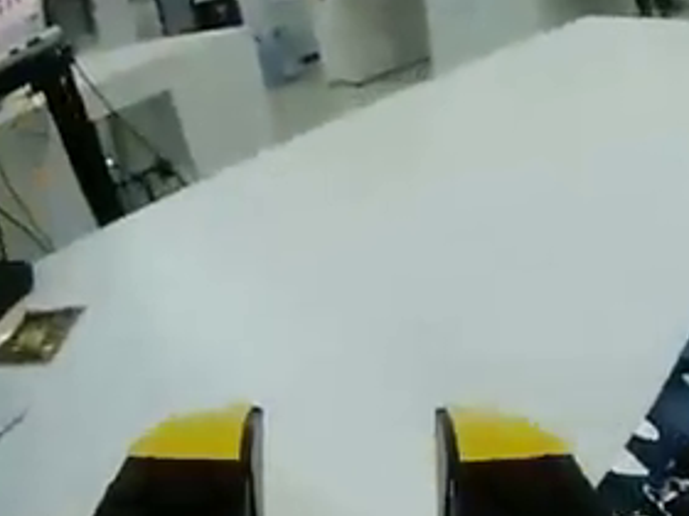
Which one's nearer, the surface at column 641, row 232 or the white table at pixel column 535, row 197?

The surface at column 641, row 232 is the nearer one.

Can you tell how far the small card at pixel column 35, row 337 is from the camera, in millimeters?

Its depth is about 310 millimeters.

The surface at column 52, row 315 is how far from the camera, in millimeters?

Roughly 331 millimeters.

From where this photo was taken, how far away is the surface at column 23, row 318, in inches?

The camera is 13.2 inches from the surface at column 23, row 318.

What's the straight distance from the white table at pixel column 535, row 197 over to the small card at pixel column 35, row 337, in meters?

It comes to 0.359 meters.

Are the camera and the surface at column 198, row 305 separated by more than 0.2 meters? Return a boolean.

true

